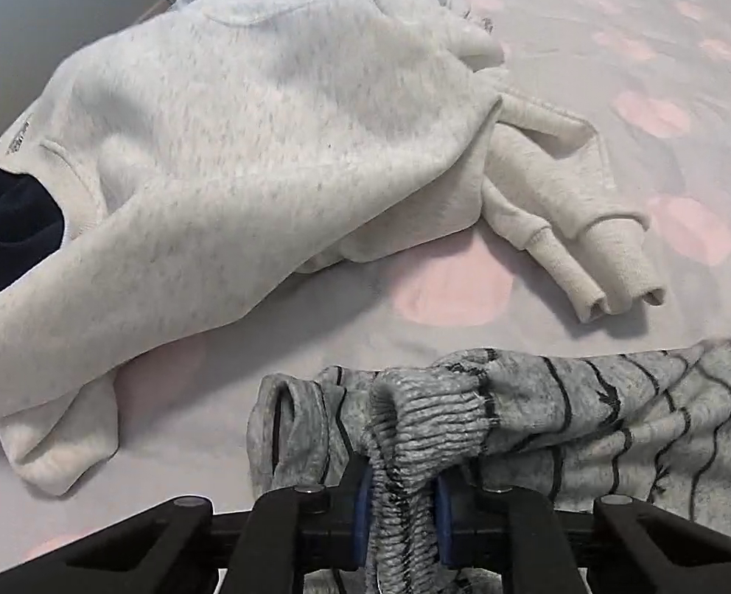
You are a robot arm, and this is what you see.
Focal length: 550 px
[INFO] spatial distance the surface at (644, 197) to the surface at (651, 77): 20.4 centimeters
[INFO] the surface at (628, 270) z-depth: 27.3 centimeters
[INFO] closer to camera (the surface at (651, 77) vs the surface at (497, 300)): the surface at (497, 300)
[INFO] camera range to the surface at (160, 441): 27.0 centimeters
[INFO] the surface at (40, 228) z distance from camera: 25.9 centimeters
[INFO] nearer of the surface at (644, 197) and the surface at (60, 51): the surface at (644, 197)
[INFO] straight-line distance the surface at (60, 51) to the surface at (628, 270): 152.0 centimeters
